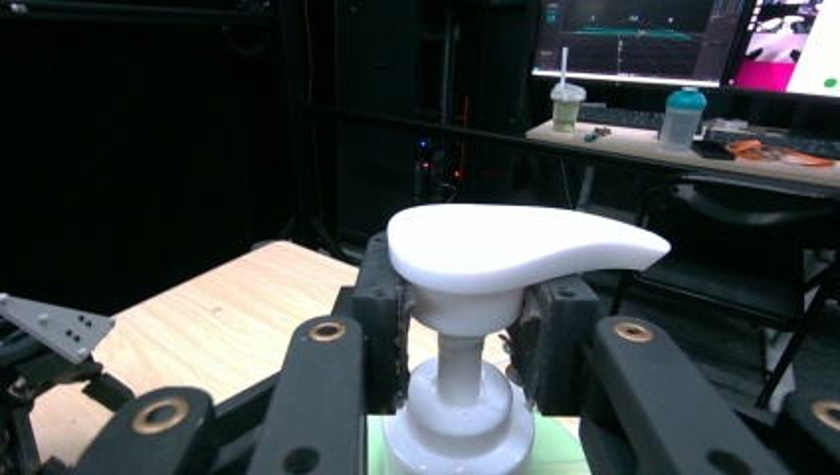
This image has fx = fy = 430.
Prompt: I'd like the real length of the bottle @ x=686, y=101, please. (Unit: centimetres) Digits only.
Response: 16.5

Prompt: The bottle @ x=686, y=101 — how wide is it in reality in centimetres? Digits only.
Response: 7.7

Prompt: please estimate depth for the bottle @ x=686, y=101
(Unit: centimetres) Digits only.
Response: 107.2

